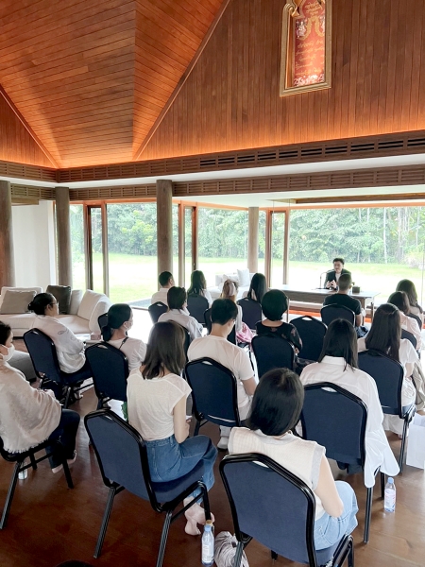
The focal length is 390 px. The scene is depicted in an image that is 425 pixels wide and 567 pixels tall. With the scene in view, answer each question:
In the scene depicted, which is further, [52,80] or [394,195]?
[394,195]

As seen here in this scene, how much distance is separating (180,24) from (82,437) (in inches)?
220

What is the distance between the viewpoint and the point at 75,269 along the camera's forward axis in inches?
398

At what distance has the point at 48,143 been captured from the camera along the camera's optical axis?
25.1ft

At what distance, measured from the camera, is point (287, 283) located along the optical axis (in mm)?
10352

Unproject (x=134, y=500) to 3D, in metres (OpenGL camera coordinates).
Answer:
(-0.49, -1.37, -2.49)

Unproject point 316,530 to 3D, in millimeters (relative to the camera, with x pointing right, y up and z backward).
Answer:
(398, -942, -1506)

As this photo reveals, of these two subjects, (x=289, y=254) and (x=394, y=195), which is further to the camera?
(x=289, y=254)

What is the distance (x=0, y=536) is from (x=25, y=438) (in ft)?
1.73

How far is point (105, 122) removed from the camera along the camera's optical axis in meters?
6.62

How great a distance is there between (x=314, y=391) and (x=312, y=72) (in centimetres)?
484

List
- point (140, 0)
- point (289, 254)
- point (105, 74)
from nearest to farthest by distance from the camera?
point (140, 0) → point (105, 74) → point (289, 254)

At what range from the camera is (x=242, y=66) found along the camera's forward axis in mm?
5918

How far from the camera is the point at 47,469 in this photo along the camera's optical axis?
2869 mm

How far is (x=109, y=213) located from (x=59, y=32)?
4.80 meters

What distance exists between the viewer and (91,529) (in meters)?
2.25

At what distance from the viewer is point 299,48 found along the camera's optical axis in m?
5.45

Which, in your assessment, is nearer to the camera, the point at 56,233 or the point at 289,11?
the point at 289,11

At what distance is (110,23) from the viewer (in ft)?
16.8

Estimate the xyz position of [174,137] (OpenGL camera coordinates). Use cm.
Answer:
(-65, 250, -676)

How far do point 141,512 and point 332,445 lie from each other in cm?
121

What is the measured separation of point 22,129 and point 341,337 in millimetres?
7533

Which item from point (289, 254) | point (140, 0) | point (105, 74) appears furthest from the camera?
point (289, 254)
